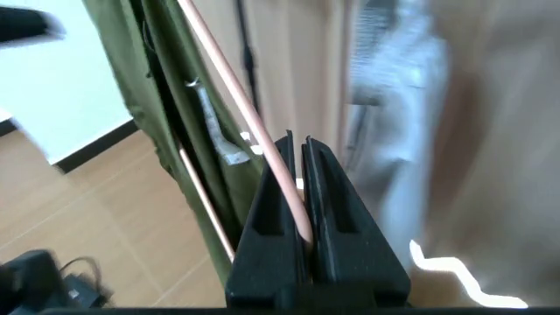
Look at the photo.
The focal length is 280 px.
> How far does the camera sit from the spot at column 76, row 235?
Around 54.6 in.
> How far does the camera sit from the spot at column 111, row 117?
Around 69.4 in.
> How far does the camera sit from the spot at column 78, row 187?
Around 62.9 in.
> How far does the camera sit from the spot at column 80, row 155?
Around 67.6 in.
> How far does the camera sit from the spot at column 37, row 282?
Around 17.3 in.
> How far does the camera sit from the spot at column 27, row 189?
Around 65.1 in.
